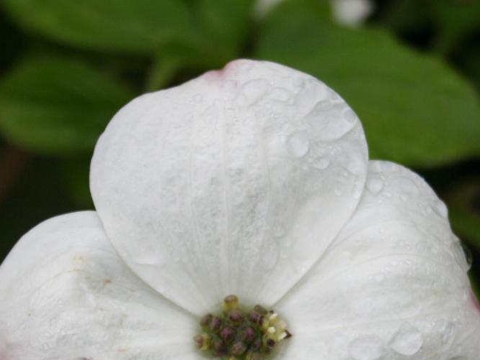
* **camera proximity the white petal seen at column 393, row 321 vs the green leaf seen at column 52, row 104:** white petal
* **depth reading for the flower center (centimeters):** 20.7
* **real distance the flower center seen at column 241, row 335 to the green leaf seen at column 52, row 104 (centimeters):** 8.2
